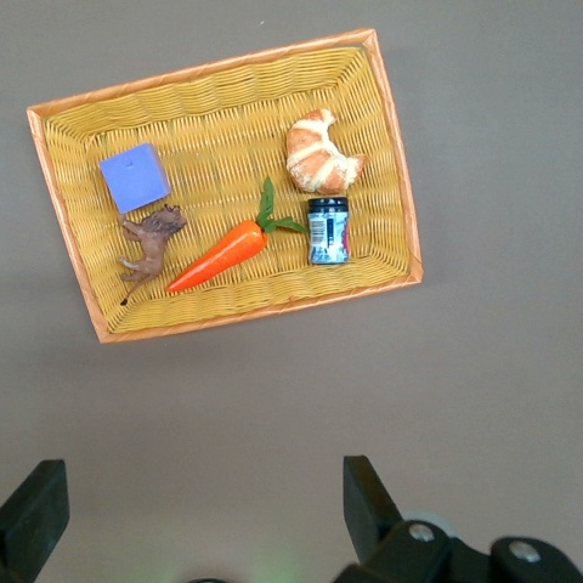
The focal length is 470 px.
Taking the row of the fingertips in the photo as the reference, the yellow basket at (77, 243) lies above it.
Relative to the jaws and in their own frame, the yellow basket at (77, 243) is 17cm left, 7cm up and 38cm forward.
